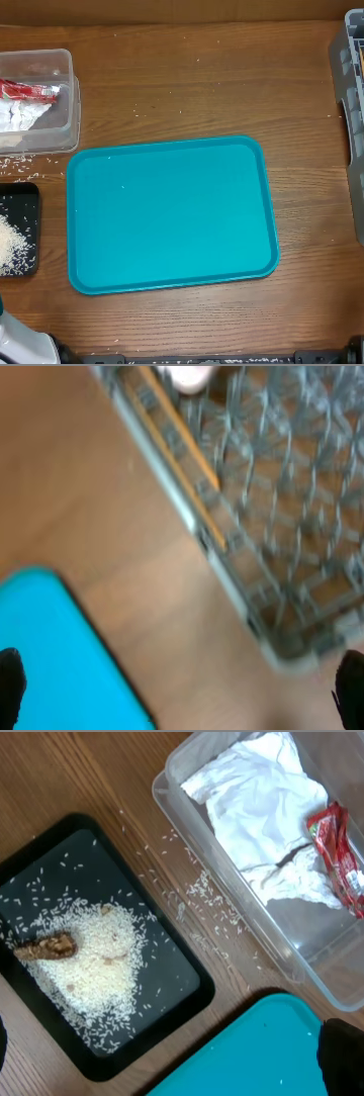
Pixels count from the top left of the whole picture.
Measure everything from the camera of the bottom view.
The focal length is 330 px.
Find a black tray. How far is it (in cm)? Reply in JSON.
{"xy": [42, 864], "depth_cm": 39.3}
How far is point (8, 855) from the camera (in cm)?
39.0
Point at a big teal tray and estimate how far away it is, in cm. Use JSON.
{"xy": [264, 1045], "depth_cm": 42.7}
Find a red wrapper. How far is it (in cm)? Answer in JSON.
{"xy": [336, 852], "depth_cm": 38.2}
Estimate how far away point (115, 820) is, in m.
0.401
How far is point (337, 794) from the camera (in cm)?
41.3
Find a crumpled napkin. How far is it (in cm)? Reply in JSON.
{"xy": [259, 807], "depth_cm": 37.8}
